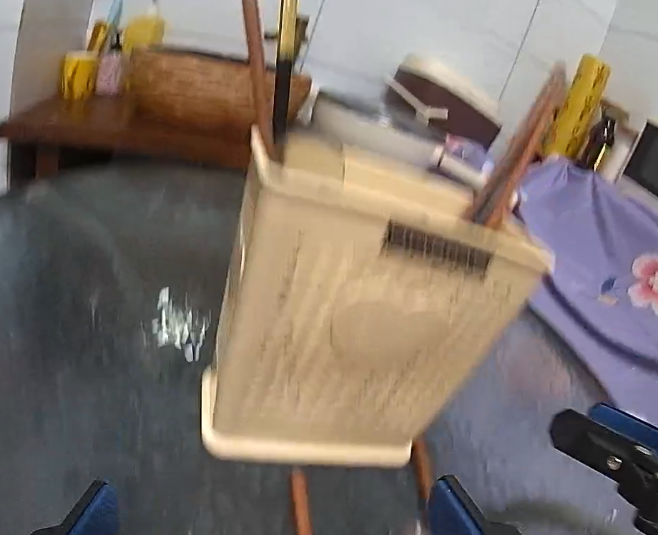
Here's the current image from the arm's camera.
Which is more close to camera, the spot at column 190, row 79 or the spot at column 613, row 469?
spot at column 613, row 469

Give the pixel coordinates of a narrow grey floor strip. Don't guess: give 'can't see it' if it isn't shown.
can't see it

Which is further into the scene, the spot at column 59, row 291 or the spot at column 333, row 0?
spot at column 333, row 0

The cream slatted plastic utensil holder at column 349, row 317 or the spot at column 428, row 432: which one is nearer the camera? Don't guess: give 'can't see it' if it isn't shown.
cream slatted plastic utensil holder at column 349, row 317

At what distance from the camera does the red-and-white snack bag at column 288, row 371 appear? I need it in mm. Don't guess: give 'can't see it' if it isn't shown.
can't see it

